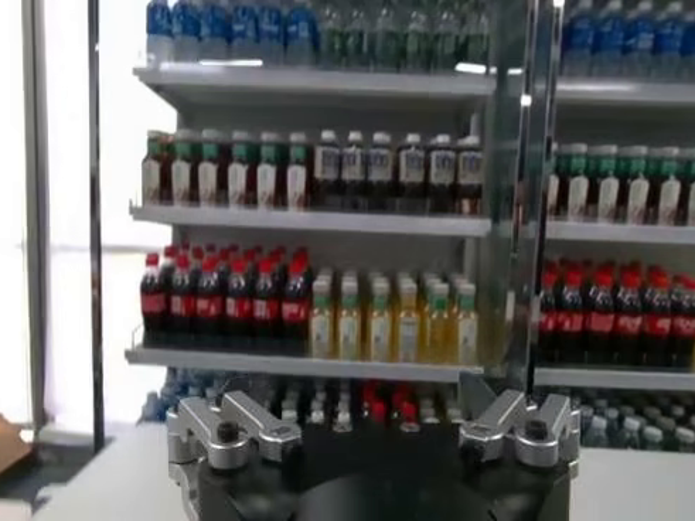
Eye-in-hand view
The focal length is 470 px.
The depth of pixel 660,339 is 114.6 cm.
Looking through the camera, pixel 671,292 is about 115.1 cm away.
The estimated distance from pixel 678,426 to pixel 671,292 is 36.6 cm.
